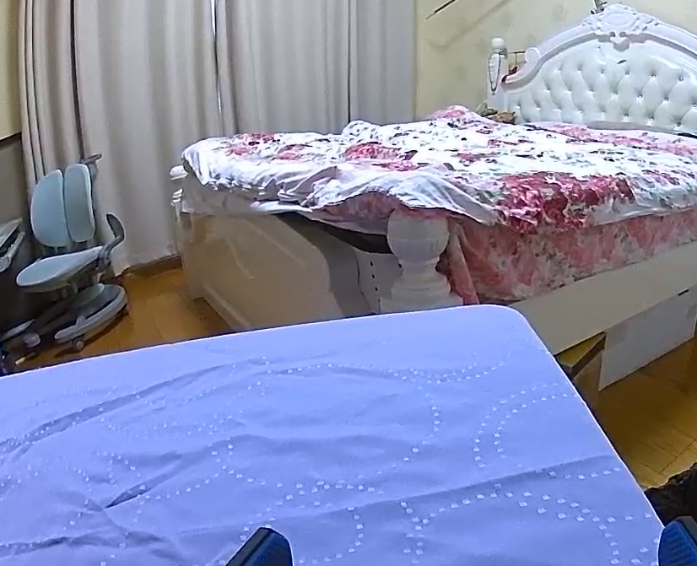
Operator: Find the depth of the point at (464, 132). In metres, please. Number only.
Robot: 2.08
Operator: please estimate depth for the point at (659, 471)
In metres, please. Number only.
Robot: 0.98
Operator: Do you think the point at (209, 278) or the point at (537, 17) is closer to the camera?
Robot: point at (209, 278)
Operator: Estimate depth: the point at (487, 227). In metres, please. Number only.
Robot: 0.84
